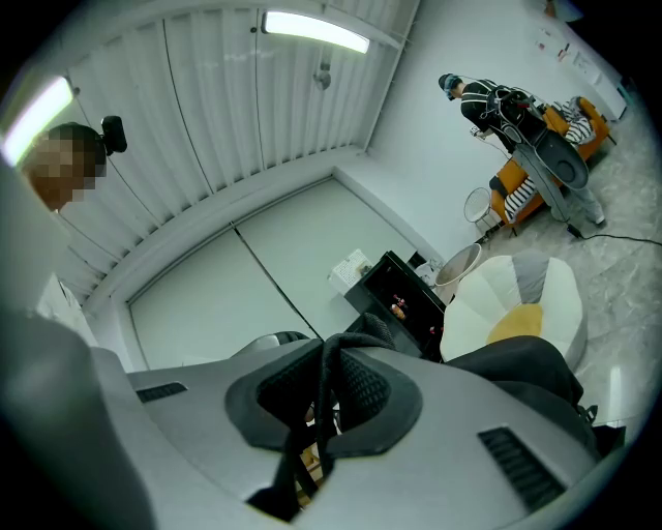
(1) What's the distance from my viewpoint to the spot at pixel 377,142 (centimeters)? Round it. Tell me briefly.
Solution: It's about 254 cm away.
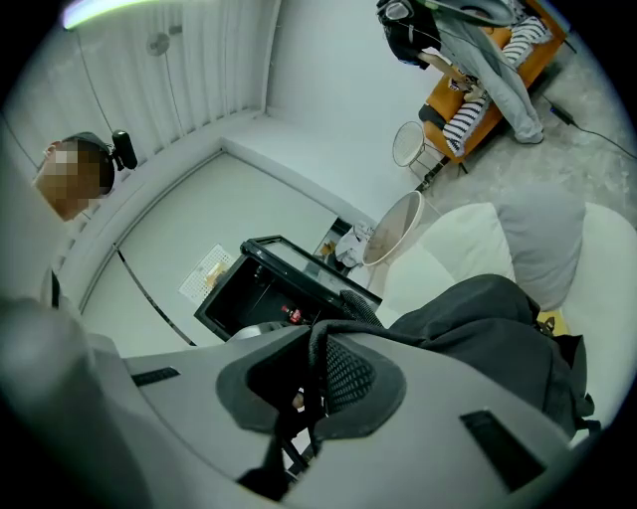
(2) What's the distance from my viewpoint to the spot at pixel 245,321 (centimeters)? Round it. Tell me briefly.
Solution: It's about 64 cm away.
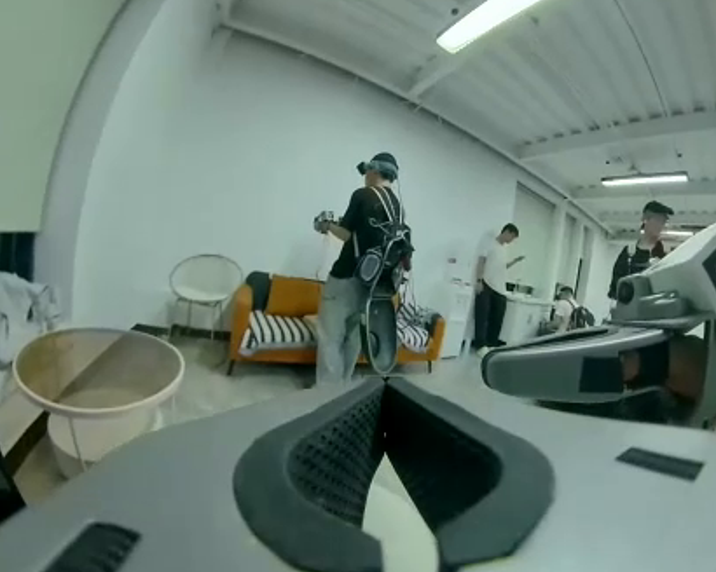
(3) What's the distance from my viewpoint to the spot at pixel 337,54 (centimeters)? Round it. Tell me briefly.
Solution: It's about 195 cm away.
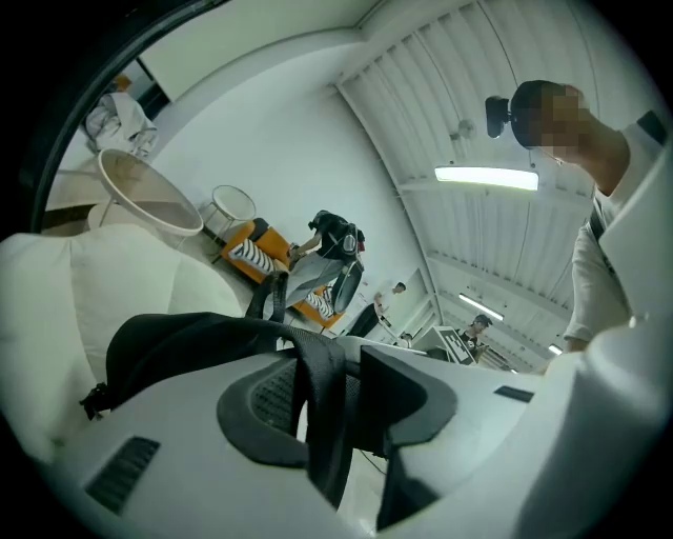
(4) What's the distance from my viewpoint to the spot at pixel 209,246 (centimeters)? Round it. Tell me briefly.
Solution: It's about 153 cm away.
